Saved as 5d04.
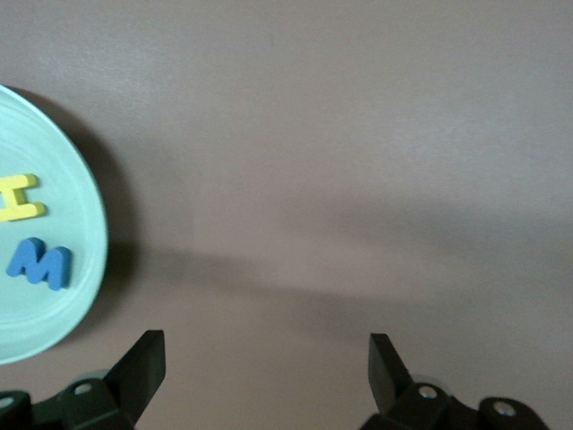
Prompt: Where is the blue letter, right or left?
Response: left

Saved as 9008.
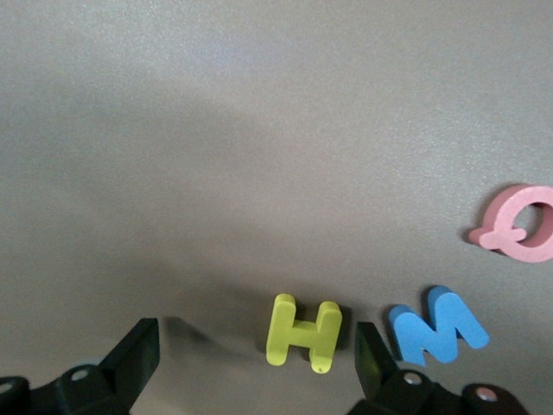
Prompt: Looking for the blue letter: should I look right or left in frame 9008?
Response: right

